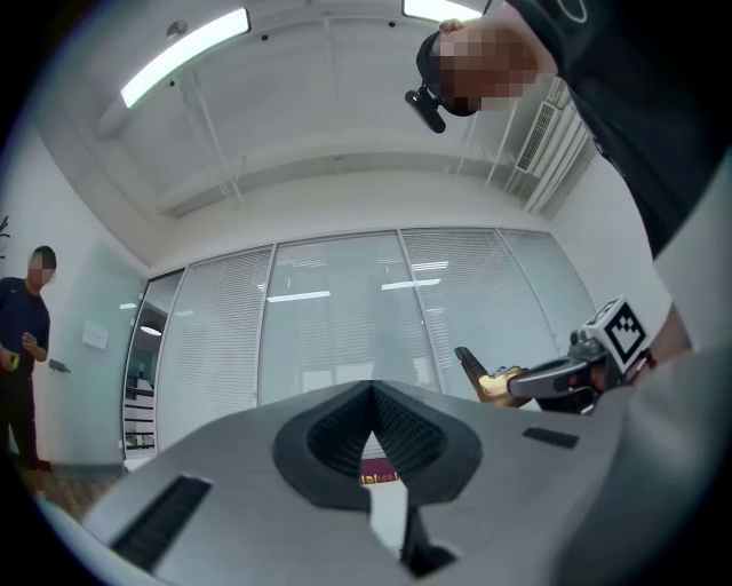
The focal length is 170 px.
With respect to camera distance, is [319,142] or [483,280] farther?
[319,142]

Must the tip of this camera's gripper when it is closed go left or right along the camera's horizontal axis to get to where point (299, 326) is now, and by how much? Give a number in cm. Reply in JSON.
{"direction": "left", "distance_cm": 44.9}

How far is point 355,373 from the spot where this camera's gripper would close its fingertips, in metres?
0.917

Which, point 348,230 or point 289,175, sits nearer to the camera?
point 348,230

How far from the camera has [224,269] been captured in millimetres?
1333

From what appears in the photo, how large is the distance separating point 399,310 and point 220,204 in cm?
291.9

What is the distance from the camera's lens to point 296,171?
186.3cm

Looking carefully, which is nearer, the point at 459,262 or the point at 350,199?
the point at 459,262

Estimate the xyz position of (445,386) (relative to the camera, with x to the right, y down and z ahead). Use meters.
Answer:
(0.453, 0.545, 0.873)

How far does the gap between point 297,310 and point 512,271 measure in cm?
181.7

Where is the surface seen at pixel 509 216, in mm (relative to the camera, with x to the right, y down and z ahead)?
(1770, -933, 1683)

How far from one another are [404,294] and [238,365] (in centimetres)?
121.3

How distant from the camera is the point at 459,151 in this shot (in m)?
1.744

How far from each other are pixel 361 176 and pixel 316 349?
2.149 metres

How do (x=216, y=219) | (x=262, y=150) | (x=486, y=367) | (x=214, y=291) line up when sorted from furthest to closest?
(x=216, y=219) > (x=262, y=150) > (x=214, y=291) > (x=486, y=367)

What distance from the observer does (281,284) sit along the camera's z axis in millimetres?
1233

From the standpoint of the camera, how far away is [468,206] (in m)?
1.725

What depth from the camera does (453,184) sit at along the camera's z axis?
197.9 centimetres

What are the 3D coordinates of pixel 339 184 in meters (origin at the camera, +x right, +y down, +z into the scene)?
(-0.345, -1.336, 1.936)

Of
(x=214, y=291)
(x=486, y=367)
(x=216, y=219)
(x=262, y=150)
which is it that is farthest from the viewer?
(x=216, y=219)

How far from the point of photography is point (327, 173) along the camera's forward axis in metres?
1.961

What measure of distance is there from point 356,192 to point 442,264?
128.0cm

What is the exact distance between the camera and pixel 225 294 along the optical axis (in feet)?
3.920

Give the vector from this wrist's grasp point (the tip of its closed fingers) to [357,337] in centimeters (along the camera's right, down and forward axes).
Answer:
(-6.6, 22.4, 92.7)

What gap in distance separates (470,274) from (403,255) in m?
0.568

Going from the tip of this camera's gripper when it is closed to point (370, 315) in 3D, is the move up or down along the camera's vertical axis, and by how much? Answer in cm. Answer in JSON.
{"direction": "down", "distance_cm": 9.8}

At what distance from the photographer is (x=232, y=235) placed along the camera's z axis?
1.553 meters
